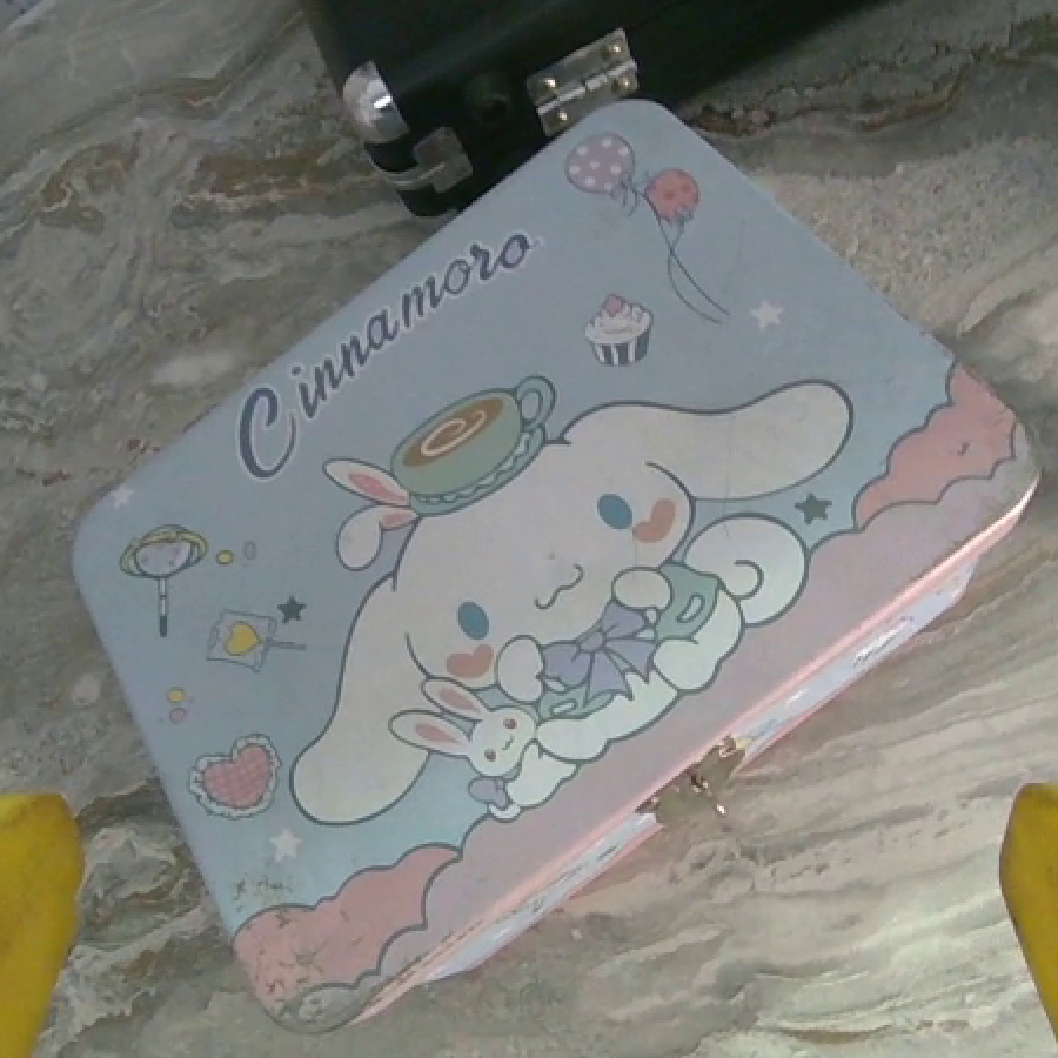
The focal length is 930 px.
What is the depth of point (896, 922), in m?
0.20
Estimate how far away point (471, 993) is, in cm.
22.6
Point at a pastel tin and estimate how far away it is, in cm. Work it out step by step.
Pixel: (612, 483)
Opposite edges: (177, 817), (866, 286)
Apparent span = √((866 - 177)² + (817 - 286)²) = 870 px
True span ≈ 17.2 cm
Depth = focal length × true span / apparent span = 930 × 17.2 / 870 = 18.4 cm
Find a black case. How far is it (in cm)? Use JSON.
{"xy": [471, 41], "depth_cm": 25.2}
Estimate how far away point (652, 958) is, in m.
0.22
